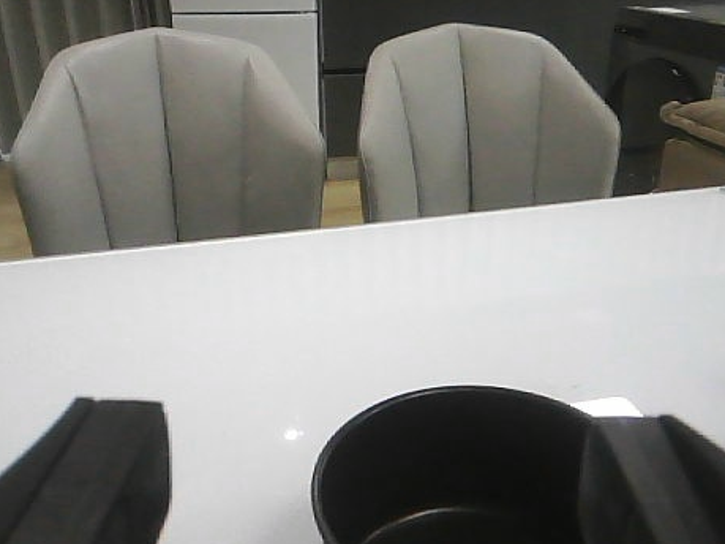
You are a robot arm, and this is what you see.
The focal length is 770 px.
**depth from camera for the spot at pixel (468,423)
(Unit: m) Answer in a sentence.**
The spot at pixel (468,423) is at a depth of 0.45 m.

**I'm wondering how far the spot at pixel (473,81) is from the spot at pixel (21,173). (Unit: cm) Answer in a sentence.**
Measured point to point, the spot at pixel (21,173) and the spot at pixel (473,81) are 78 cm apart.

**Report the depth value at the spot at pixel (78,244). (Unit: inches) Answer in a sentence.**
The spot at pixel (78,244) appears at a camera distance of 48 in.

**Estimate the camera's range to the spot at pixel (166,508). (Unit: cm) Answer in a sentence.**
The estimated depth of the spot at pixel (166,508) from the camera is 10 cm.

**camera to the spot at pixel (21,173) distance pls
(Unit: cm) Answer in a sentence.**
The spot at pixel (21,173) has a depth from the camera of 116 cm.

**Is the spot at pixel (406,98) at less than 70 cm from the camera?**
no

